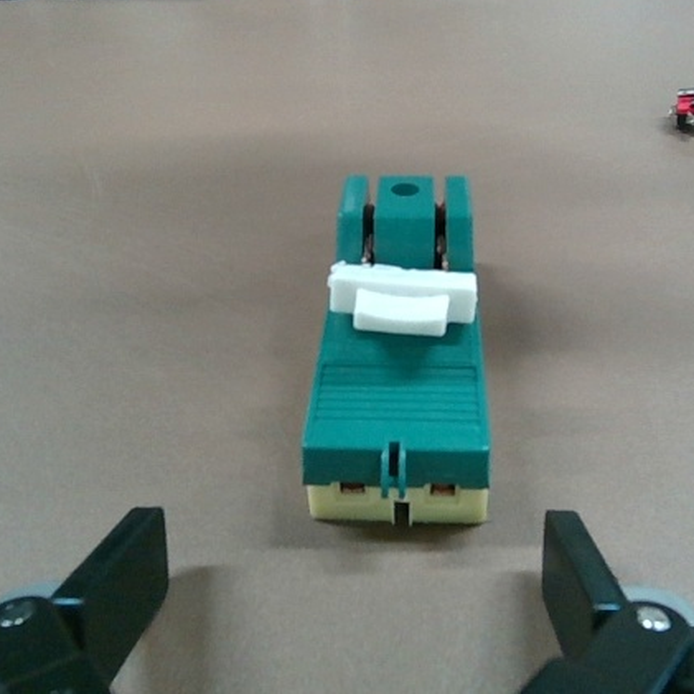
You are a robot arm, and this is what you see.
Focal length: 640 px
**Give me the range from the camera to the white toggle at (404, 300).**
16.5 centimeters.

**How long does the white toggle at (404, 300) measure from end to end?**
3.8 centimeters.

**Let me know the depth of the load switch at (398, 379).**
16.1 centimeters.

